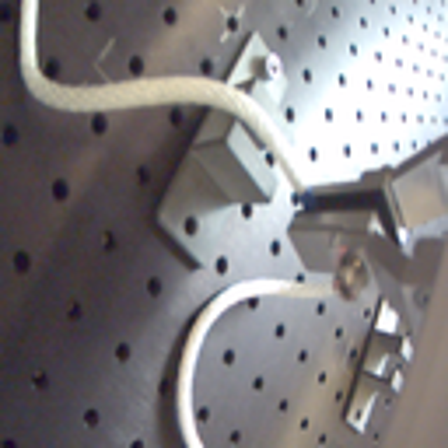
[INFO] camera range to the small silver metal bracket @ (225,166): 149 millimeters
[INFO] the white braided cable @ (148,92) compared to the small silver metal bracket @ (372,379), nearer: The white braided cable
